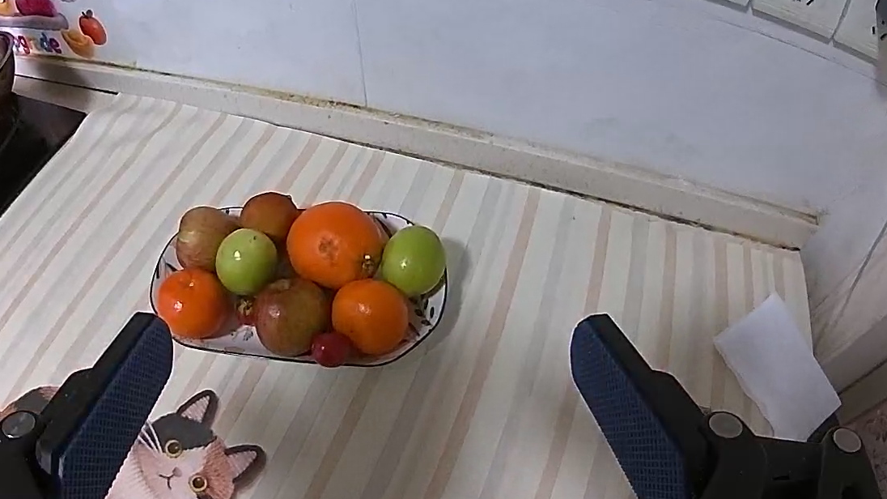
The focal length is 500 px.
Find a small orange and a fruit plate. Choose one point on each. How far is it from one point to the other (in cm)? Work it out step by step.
Small orange: at (371, 312), depth ≈ 37.5 cm
Fruit plate: at (429, 308), depth ≈ 41.9 cm
Offset across the image ≈ 5.1 cm
Depth offset = 41.9 - 37.5 = 4.4 cm
Straight-line distance = sqrt(offset across the image^2 + depth offset^2) = sqrt(5.1^2 + 4.4^2) = 6.7 cm
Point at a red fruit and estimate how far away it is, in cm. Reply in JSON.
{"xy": [330, 348], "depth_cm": 37.2}
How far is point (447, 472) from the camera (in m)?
0.338
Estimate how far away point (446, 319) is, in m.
0.431
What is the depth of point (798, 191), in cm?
39.0
